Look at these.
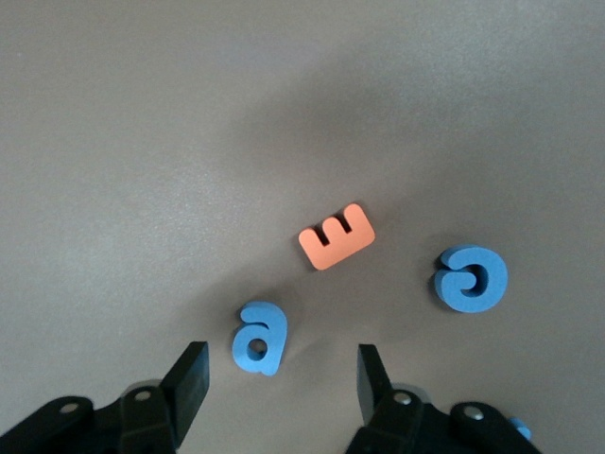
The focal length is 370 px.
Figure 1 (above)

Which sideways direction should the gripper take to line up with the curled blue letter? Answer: right
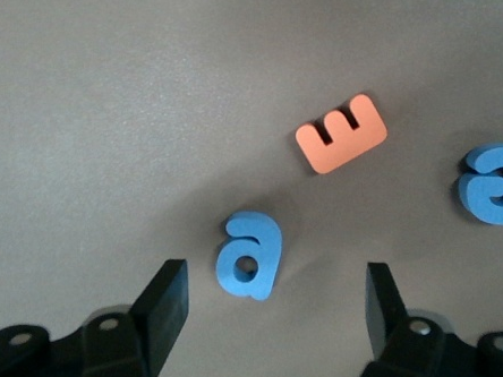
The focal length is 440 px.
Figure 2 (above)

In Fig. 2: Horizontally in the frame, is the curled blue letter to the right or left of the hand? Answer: right
